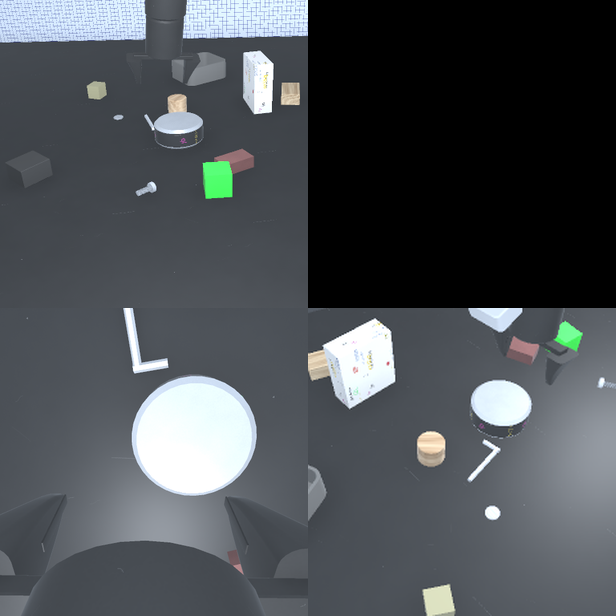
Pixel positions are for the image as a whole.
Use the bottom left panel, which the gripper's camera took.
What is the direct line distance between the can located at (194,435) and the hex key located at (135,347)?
Approximately 7.6 centimetres.
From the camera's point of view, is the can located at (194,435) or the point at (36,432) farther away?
The point at (36,432).
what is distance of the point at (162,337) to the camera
Approximately 19.1 centimetres.
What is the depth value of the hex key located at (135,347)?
Approximately 18.9 centimetres.
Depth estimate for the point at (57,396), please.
Approximately 21.2 centimetres.
